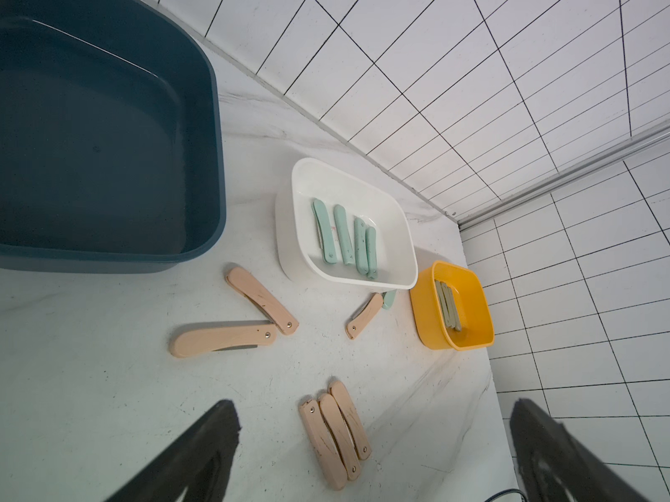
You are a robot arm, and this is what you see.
Prompt: In terms of depth, which comes first from the camera: point (83, 239) or point (581, 400)? Answer in JSON.
Response: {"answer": "point (83, 239)"}

Prompt: Along the viewing direction, how far away is point (399, 178) in cm? Answer in JSON.
Response: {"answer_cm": 72.5}

Prompt: Looking at this photo, what's the depth of point (412, 59) in cm? Answer in JSON.
Response: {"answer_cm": 46.5}

Prompt: Guess how far point (112, 317) is from the lens. In cm, please. Answer in JSON.
Response: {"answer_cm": 25.1}

Prompt: If I'm looking through this camera, how far away is point (281, 288) in cm? Answer in JSON.
Response: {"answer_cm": 36.3}

Prompt: Can you tell how far point (453, 460) is from the camera in cm? Answer in JSON.
Response: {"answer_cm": 47.3}

